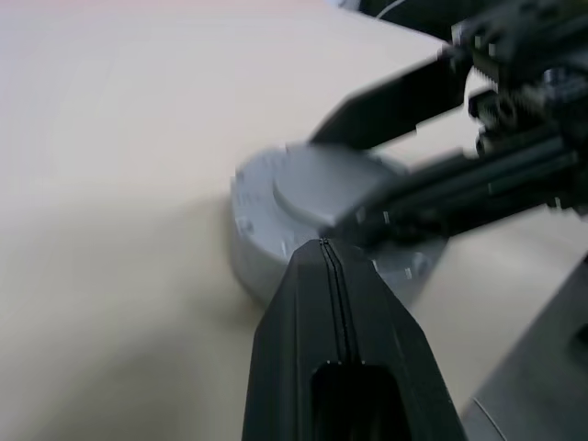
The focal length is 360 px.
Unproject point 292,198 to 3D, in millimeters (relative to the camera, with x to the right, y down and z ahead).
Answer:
(0, -9, 137)

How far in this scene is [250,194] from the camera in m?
0.145

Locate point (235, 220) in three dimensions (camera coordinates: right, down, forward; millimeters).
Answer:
(-21, -1, 133)

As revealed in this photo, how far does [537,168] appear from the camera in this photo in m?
0.097

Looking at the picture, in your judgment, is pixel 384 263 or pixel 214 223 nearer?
pixel 384 263

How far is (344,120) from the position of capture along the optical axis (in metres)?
0.159

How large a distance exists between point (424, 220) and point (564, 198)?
0.041m

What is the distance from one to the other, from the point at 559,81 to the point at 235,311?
12.8 centimetres

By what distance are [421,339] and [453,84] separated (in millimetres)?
127

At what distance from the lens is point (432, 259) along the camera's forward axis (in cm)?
12.6

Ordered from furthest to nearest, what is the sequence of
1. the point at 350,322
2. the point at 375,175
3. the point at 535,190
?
the point at 375,175 > the point at 535,190 > the point at 350,322

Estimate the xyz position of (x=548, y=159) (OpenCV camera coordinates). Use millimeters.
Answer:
(69, -17, 96)

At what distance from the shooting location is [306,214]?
0.131 metres

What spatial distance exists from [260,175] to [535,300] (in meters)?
0.142

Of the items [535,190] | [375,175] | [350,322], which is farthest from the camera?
[375,175]

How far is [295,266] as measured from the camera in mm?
76

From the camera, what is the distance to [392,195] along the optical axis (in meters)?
0.105

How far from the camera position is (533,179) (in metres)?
0.098

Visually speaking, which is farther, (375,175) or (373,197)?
(375,175)

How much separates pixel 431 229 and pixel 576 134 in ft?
0.146

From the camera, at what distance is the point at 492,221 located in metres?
0.106

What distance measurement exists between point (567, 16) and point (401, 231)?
0.081 m

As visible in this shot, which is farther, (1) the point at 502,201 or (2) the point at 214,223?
(2) the point at 214,223
